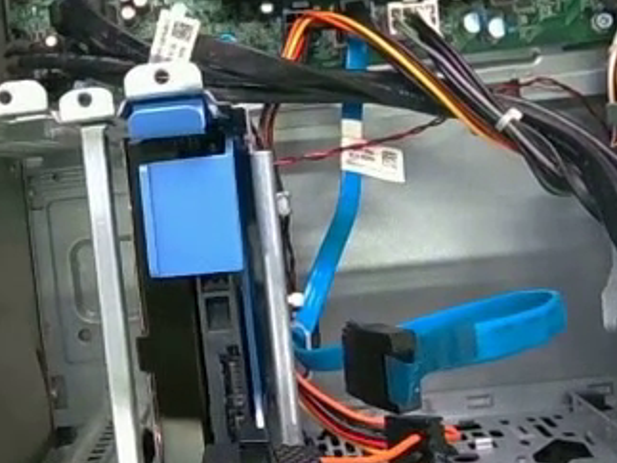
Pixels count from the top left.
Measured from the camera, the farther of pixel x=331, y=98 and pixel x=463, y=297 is pixel x=463, y=297.
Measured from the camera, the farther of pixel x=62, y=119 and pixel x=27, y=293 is pixel x=27, y=293.
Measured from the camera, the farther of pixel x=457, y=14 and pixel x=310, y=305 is pixel x=457, y=14.
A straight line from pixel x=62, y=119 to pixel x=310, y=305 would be 4.7 inches long.
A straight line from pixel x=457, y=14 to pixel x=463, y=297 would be 4.7 inches long.
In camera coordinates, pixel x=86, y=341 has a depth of 12.7 inches.
